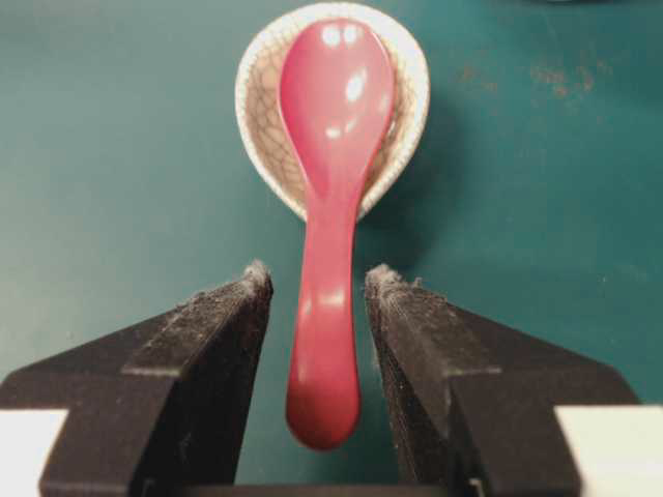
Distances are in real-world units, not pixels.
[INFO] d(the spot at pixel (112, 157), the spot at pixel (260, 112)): 61 millimetres
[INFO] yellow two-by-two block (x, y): Yellow two-by-two block not visible
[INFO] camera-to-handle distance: 159 millimetres
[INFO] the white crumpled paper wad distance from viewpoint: Can't see any white crumpled paper wad
